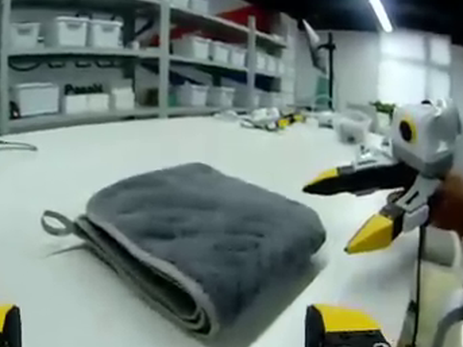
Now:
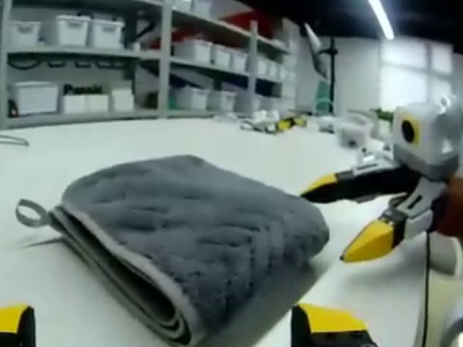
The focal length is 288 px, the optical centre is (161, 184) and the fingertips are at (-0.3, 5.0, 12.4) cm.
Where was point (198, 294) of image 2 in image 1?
[216, 291]
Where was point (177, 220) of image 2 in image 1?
[194, 229]
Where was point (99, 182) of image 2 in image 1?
[119, 194]
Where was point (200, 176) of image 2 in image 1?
[210, 185]
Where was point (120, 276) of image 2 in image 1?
[146, 279]
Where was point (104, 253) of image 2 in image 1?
[131, 259]
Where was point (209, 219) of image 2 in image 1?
[221, 227]
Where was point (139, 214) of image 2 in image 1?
[160, 224]
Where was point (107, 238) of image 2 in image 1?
[133, 246]
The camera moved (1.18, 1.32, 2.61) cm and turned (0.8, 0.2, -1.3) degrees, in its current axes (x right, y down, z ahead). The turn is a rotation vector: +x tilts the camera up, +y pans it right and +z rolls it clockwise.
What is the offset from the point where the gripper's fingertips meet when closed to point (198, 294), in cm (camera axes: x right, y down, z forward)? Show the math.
In image 1: (216, 291)
Lens distortion: too large to triangulate
Depth ≈ 12.7 cm
Right of the camera ≈ 1.7 cm
Down from the camera ≈ 5.1 cm
Offset = (right, down, depth) - fingertips = (1.7, 5.1, 12.7) - (-0.3, 5.0, 12.4) = (2.0, 0.1, 0.3) cm
Would the fingertips close on that exact spot? yes
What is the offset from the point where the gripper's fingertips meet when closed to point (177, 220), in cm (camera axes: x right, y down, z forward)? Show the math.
In image 1: (194, 229)
Lens distortion: small
Corrected for the turn = (194, 229) rotated by (-0.8, -0.2, 1.3) degrees = (192, 234)
Disparity in x = 192 - 177 = 15 px
Pixels from centre = 192 - 161 = 31 px
Depth = (focal length * move right - pixels from centre * move ahead) / disparity = (288 * 1.18 - 31 * 2.61) / 15 = (339.84 - 80.91) / 15 = 258.93 / 15 = 17.3 cm
Right of the camera = (x - centre x) * depth / focal length = (177 - 161) * 17.3 / 288 = 1.0 cm
Down from the camera = (y - centre y) * depth / focal length = (220 - 184) * 17.3 / 288 = 2.2 cm
Offset = (right, down, depth) - fingertips = (1.0, 2.2, 17.3) - (-0.3, 5.0, 12.4) = (1.3, -2.8, 4.9) cm
Would the fingertips close on that exact spot? no
